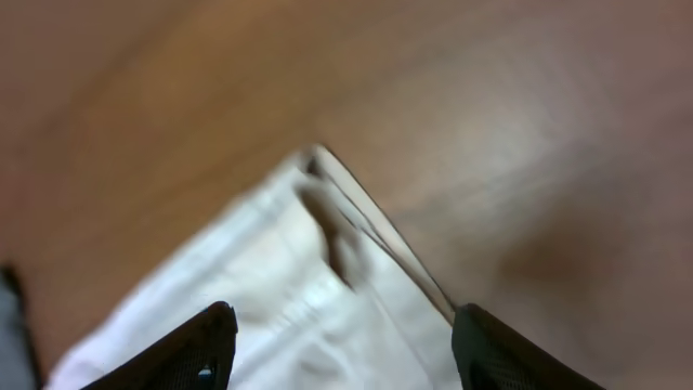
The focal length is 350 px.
Does the camera see the point at (436, 218) from a shorter distance than the point at (48, 241)?
yes
Does the camera see the point at (622, 217) from a shorter distance than the point at (229, 224)?
yes
What's the camera's distance to the point at (546, 229)?
Somewhere near 197 mm.
Does the point at (528, 52) fall at a range of less than 300 mm from the camera?
yes
What's the depth to the point at (651, 133)?
It's 177 mm away.
Find the distance between the point at (48, 241) and the point at (546, 229).
roughly 552 mm
Not the pixel distance, the real one: how far is the point at (528, 52) from the point at (651, 133)?
roughly 75 mm
